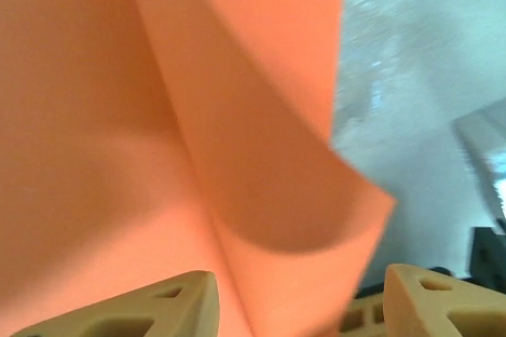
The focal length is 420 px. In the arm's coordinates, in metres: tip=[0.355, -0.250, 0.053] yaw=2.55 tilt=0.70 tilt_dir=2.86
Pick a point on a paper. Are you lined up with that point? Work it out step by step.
Paper: pixel (90, 203)
Spot straight below the gripper: (216, 223)
Offset right in the picture ≈ -0.032 m
Offset up in the picture ≈ 0.016 m
Picture right, in the arm's axes = (cos(yaw), sin(yaw)) = (cos(2.55), sin(2.55)) = (-0.830, 0.558)
Picture up, in the arm's axes = (-sin(yaw), cos(yaw)) = (-0.558, -0.830)
Move = offset right * picture right + offset up * picture up = -0.032 * (-0.830, 0.558) + 0.016 * (-0.558, -0.830) = (0.018, -0.031) m
New position = tip + move = (0.355, -0.250) + (0.018, -0.031) = (0.373, -0.281) m
Length of the move = sqrt(0.018^2 + (-0.031)^2) = 0.036 m
Lined up (within 0.02 m)? 0.036 >= 0.02, so no
